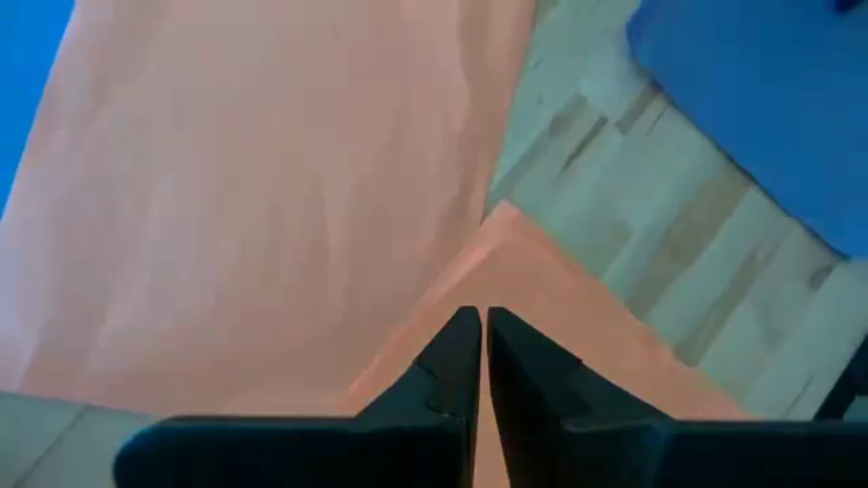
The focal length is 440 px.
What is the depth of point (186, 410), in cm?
23.2
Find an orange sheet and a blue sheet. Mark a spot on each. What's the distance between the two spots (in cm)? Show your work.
Orange sheet: pixel (242, 217), depth ≈ 23.5 cm
Blue sheet: pixel (754, 61), depth ≈ 29.4 cm
Difference in the image plane ≈ 33.8 cm
Depth difference = 29.4 − 23.5 = 5.9 cm
Straight-line distance = √(difference in the image plane² + depth difference²) = √(33.8² + 5.9²) = 34.3 cm
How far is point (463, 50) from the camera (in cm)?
25.6
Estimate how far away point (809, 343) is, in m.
0.306
